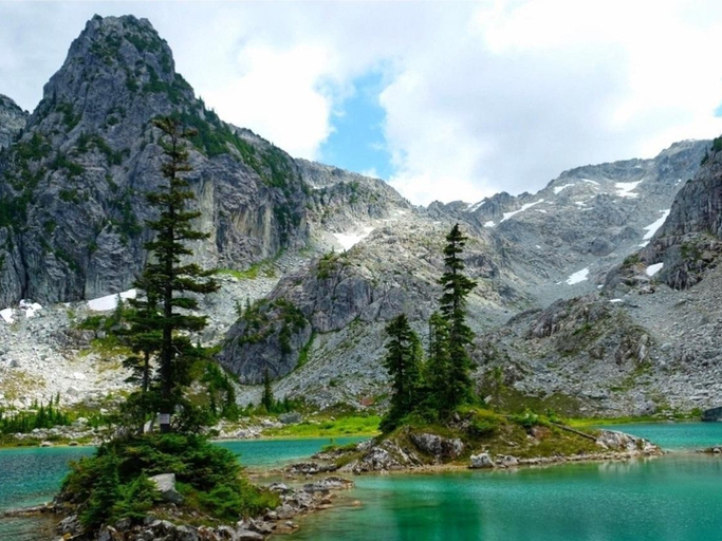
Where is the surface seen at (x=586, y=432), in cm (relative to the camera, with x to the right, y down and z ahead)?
(2561, 1847, 7042)

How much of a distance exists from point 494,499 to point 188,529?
22.3 metres

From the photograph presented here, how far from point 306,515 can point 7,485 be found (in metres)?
41.0

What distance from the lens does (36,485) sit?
2499 inches

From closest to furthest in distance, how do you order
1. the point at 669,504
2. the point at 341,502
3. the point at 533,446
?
1. the point at 669,504
2. the point at 341,502
3. the point at 533,446

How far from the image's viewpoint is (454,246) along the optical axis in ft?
242

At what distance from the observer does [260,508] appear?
3878 centimetres

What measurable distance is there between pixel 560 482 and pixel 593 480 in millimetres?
2783

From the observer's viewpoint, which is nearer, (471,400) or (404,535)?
(404,535)

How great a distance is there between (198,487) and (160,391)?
6.80m

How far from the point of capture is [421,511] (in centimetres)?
4084

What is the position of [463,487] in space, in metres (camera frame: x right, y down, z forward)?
(8.27, 17.51, 50.16)

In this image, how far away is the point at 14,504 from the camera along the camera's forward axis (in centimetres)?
5048

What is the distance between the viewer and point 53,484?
64.0m

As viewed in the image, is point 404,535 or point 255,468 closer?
point 404,535

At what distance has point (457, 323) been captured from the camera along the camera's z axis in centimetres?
7178

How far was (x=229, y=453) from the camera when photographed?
3996cm

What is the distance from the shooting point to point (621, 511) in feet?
121

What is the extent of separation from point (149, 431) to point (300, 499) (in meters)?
11.4

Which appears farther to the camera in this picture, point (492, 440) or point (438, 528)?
point (492, 440)

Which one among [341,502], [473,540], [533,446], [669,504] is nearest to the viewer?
[473,540]

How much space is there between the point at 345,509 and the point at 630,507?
18211 mm

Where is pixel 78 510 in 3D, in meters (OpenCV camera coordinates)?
(-16.70, 14.26, 37.54)
